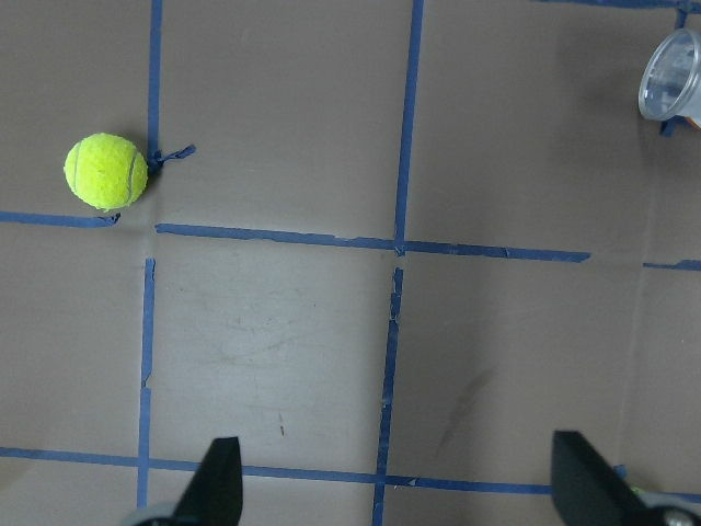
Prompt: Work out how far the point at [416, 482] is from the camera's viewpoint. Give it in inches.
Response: 20.5 in

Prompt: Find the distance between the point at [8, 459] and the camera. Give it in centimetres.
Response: 51.8 cm

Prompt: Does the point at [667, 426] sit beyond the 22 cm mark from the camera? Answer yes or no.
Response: yes

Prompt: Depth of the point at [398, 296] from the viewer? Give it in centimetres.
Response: 49.9 cm

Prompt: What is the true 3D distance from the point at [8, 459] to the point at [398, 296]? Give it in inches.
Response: 17.1 in

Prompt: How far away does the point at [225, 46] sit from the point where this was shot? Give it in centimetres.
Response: 47.2 cm

